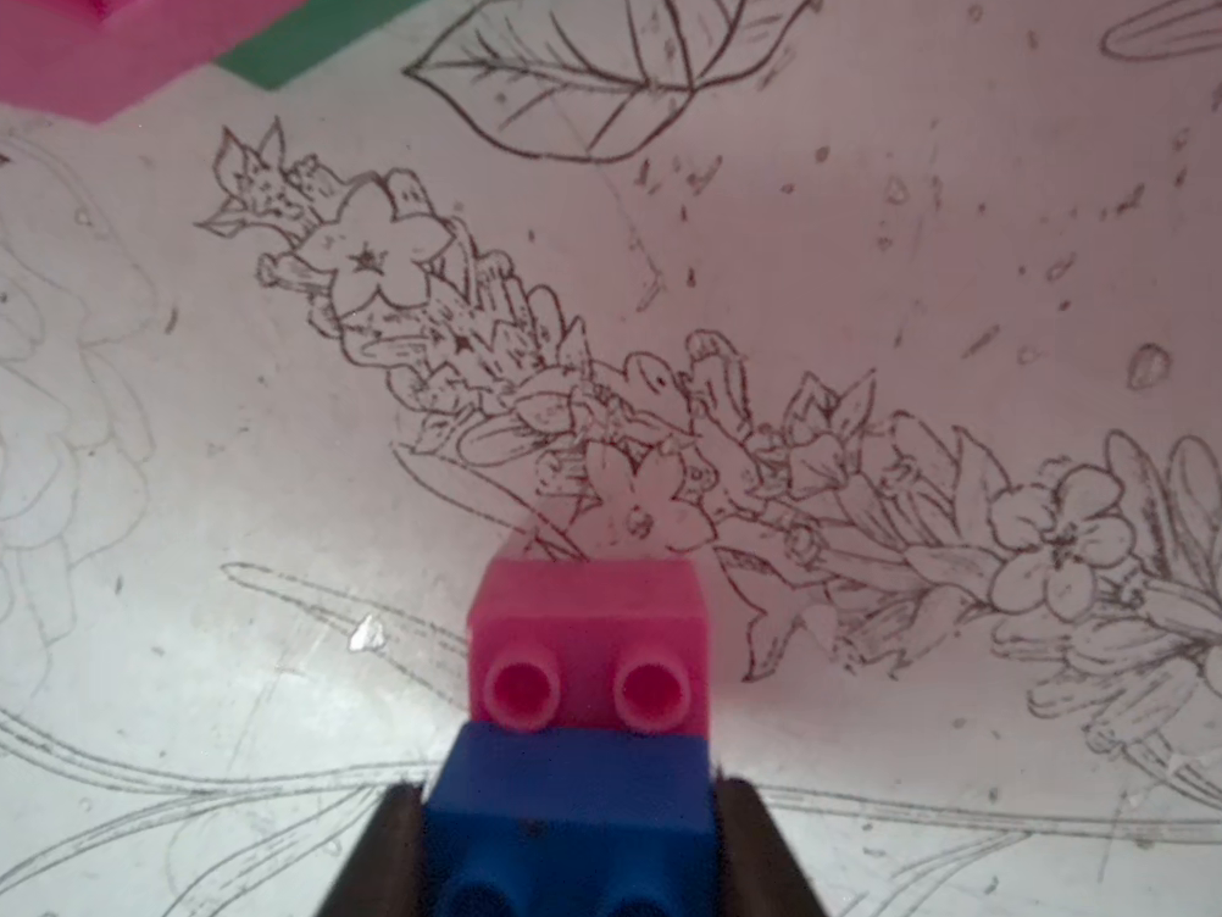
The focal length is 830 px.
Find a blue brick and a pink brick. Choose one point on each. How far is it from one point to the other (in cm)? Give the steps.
Blue brick: pixel (571, 912), depth ≈ 8.4 cm
Pink brick: pixel (589, 638), depth ≈ 10.3 cm
Offset in the image plane ≈ 2.0 cm
Depth offset = 10.3 - 8.4 = 1.9 cm
Distance = √(offset in the image plane² + depth offset²) = √(2.0² + 1.9²) = 2.8 cm
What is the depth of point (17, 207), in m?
0.124
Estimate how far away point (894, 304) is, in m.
0.119
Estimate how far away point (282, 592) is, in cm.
12.8
